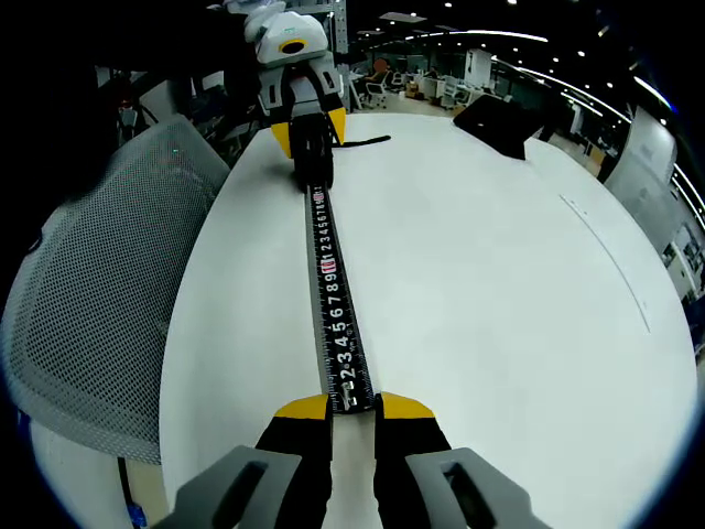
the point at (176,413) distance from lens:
11.0 centimeters
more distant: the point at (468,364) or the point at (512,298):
The point at (512,298)
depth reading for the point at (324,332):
14.2 centimeters
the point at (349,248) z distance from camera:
19.5 centimeters
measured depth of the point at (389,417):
8.2 centimeters
